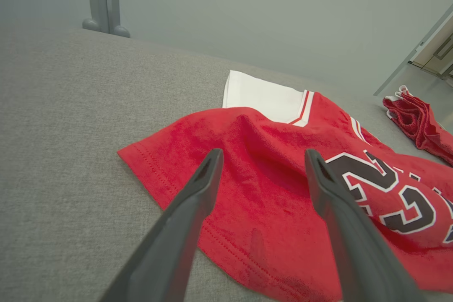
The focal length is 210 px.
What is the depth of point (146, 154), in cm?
16.4
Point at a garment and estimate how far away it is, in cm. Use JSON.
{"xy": [410, 113], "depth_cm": 40.3}
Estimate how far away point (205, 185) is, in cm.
8.1
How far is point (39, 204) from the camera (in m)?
0.125
